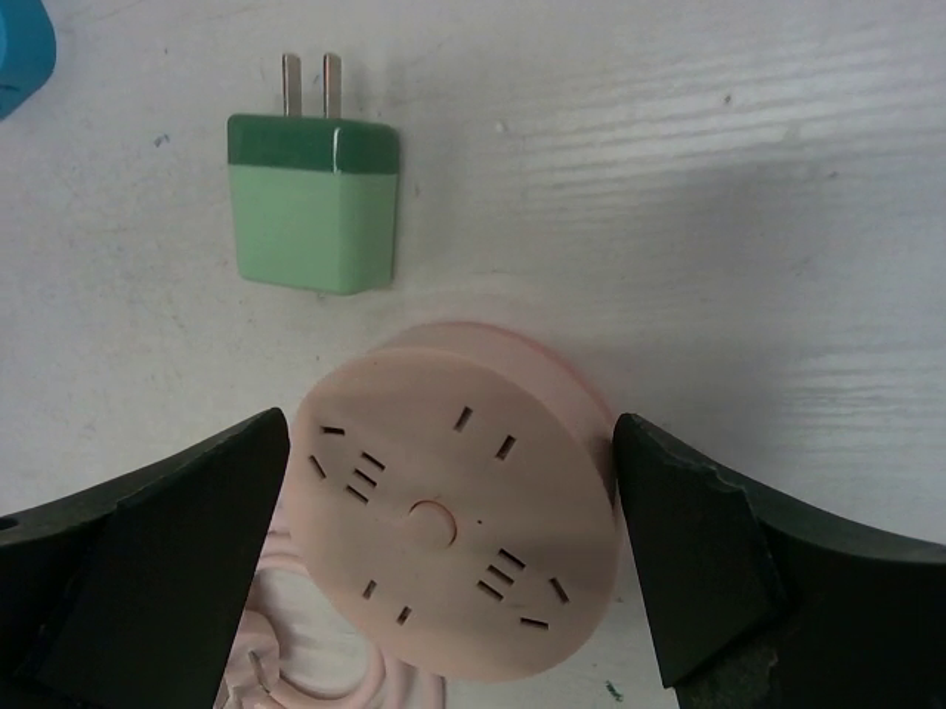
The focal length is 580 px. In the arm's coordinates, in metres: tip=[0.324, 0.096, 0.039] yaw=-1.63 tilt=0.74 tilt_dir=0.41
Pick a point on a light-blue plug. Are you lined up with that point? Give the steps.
Light-blue plug: at (27, 37)
Spot straight below the gripper: (448, 427)
Error right in the picture: about -0.159 m
Error up in the picture: about 0.110 m
Picture right, in the arm's axes = (cos(yaw), sin(yaw)) = (cos(-1.63), sin(-1.63)) = (-0.059, -0.998)
Picture up, in the arm's axes = (-sin(yaw), cos(yaw)) = (0.998, -0.059)
Move = error right * picture right + error up * picture up = -0.159 * (-0.059, -0.998) + 0.110 * (0.998, -0.059) = (0.119, 0.152) m
Goal = tip + move = (0.324, 0.096) + (0.119, 0.152) = (0.443, 0.248) m
Length of the move = sqrt(0.119^2 + 0.152^2) = 0.193 m
Lined up (within 0.02 m)? 0.193 >= 0.02, so no
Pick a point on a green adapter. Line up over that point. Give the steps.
Green adapter: at (314, 180)
Spot straight below the gripper: (448, 427)
Error right in the picture: about -0.036 m
Error up in the picture: about 0.062 m
Picture right, in the arm's axes = (cos(yaw), sin(yaw)) = (cos(-1.63), sin(-1.63)) = (-0.059, -0.998)
Picture up, in the arm's axes = (-sin(yaw), cos(yaw)) = (0.998, -0.059)
Move = error right * picture right + error up * picture up = -0.036 * (-0.059, -0.998) + 0.062 * (0.998, -0.059) = (0.064, 0.032) m
Goal = tip + move = (0.324, 0.096) + (0.064, 0.032) = (0.388, 0.128) m
Length of the move = sqrt(0.064^2 + 0.032^2) = 0.072 m
Already lined up (within 0.02 m)? 0.072 >= 0.02, so no
